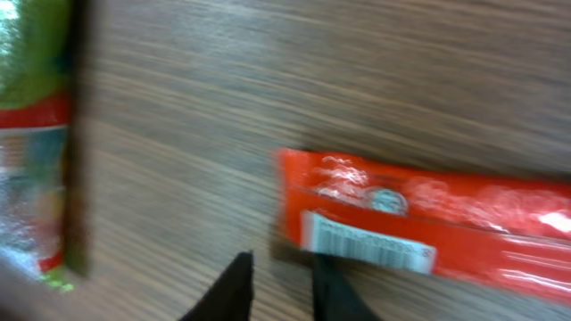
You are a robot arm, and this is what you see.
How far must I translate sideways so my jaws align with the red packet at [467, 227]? right by 4.7cm
